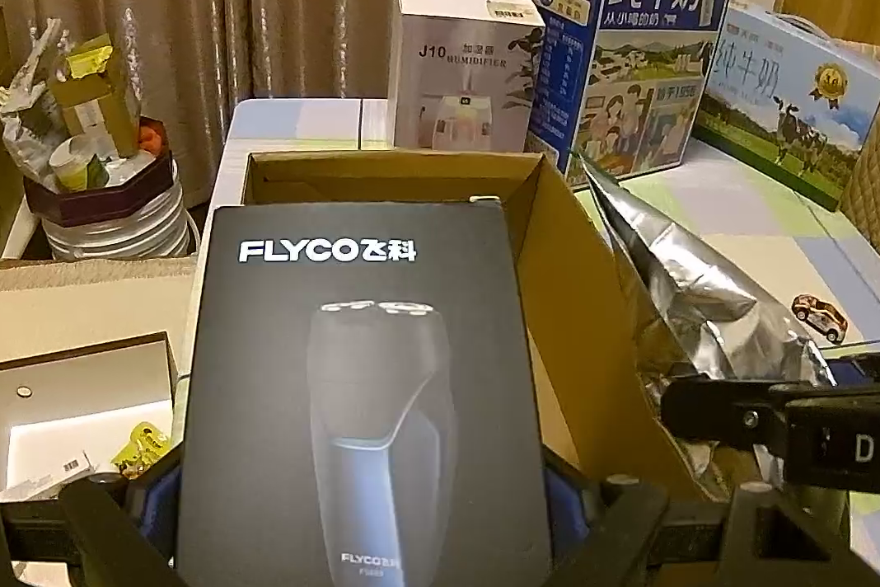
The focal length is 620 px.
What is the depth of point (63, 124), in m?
1.012
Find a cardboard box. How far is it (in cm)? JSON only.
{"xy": [630, 2], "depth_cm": 49.1}
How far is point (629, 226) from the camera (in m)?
0.188
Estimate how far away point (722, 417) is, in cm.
15.7
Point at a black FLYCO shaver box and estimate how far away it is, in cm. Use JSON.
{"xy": [365, 448], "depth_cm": 12.0}
